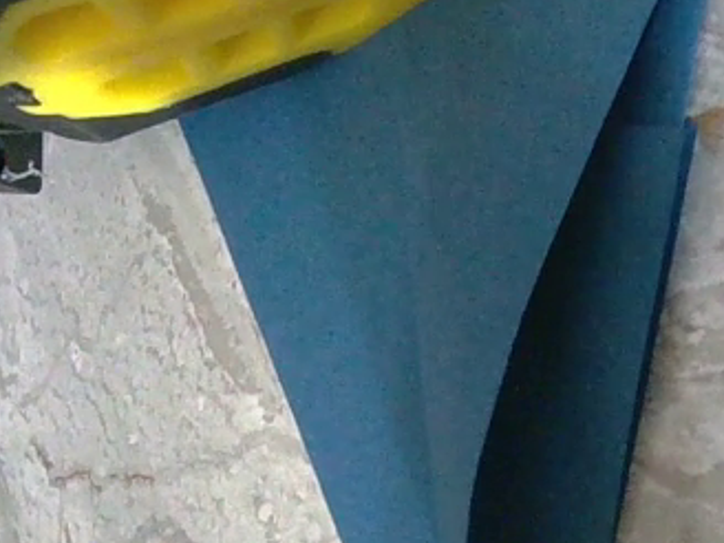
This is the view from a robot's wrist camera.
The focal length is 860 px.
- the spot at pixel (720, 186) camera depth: 3 inches.
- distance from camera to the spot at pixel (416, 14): 4 inches.
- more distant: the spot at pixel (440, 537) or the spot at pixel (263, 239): The spot at pixel (263, 239).
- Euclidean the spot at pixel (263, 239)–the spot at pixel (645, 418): 3 inches.
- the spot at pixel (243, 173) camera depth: 5 inches.
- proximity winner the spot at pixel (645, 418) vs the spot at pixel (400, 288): The spot at pixel (645, 418).
